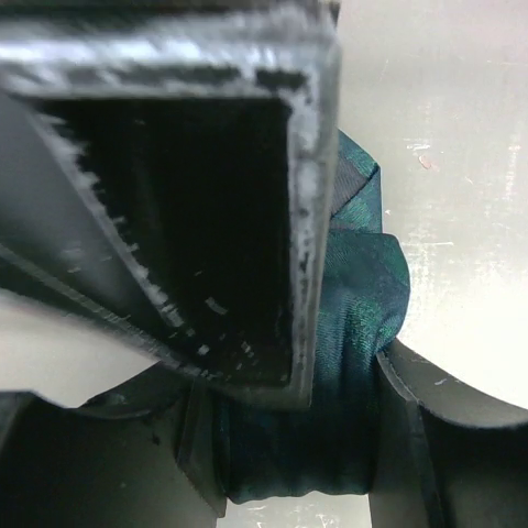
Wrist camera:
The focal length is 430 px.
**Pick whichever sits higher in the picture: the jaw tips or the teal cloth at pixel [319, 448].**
the jaw tips

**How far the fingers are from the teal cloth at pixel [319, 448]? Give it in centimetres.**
4.7 cm

